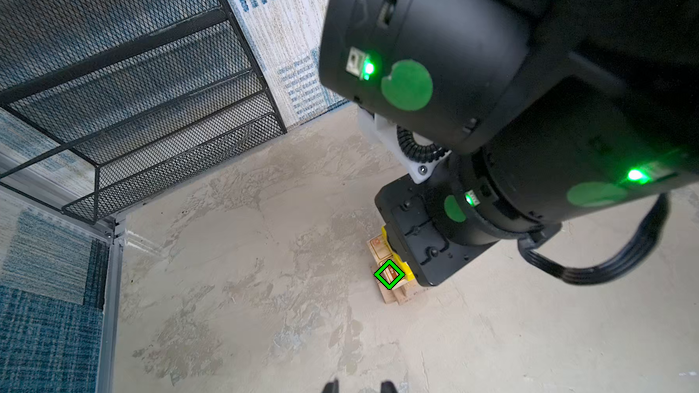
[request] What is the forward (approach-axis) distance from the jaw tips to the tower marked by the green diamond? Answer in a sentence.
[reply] The gripper's remaining advance to be level with the tower marked by the green diamond is 0.170 m.
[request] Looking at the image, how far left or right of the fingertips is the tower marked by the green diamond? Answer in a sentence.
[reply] The side offset from the fingertips to the tower marked by the green diamond works out to 0.035 m to the right.
